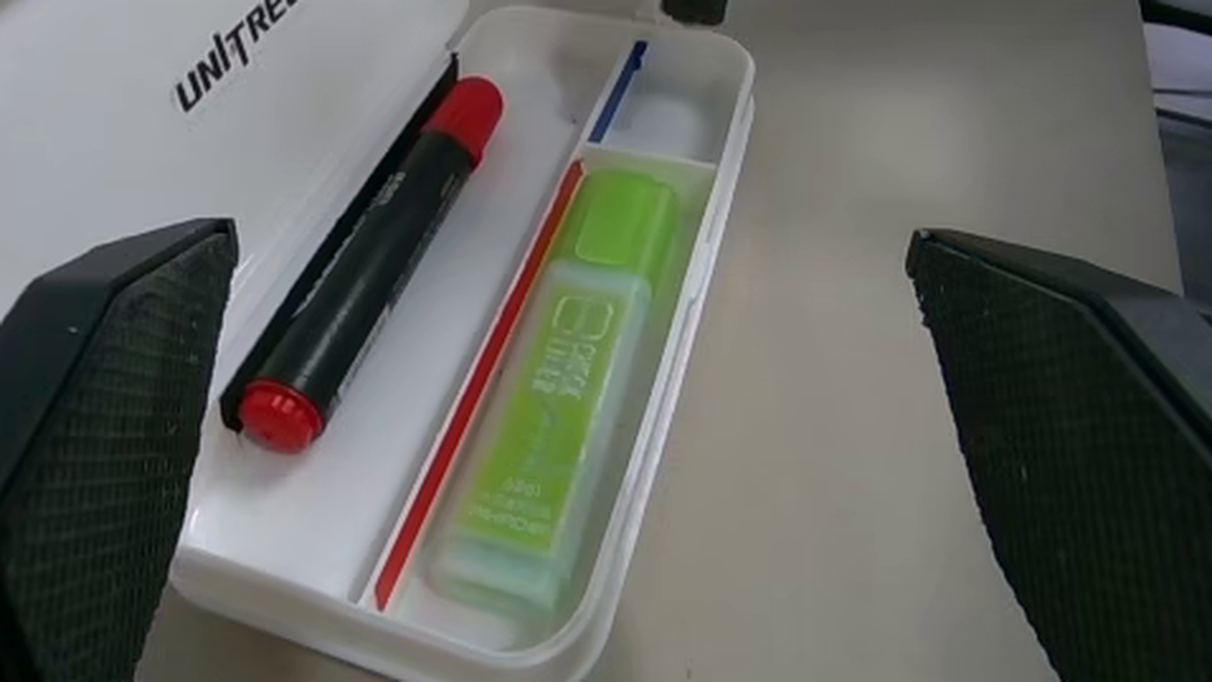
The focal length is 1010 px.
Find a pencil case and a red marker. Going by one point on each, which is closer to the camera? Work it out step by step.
Pencil case: pixel (79, 95), depth ≈ 17.6 cm
Red marker: pixel (363, 259), depth ≈ 22.3 cm
Comparison: 17.6 < 22.3
Answer: pencil case
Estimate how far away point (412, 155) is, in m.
0.249
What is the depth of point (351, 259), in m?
0.222
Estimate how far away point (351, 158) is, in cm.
24.3
